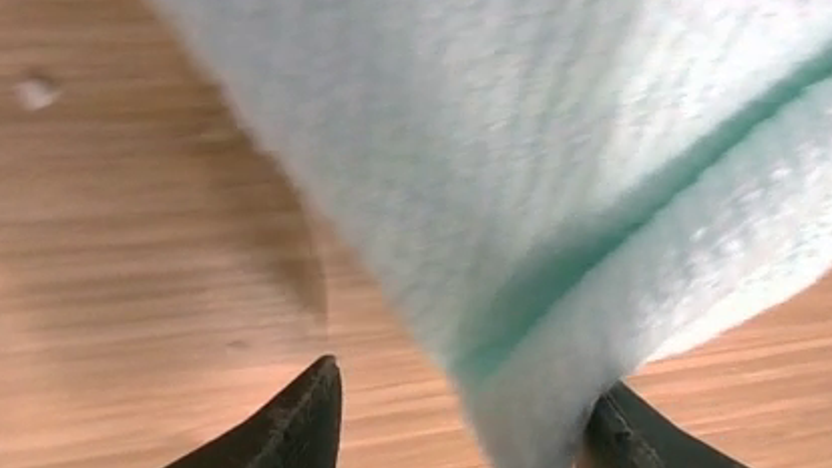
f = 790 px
jaw tips to the towel at (587, 57) forward along the tool axis (inches) = 0.7
the towel at (587, 57) offset left or right of the gripper (inches; positive means left) = -0.8
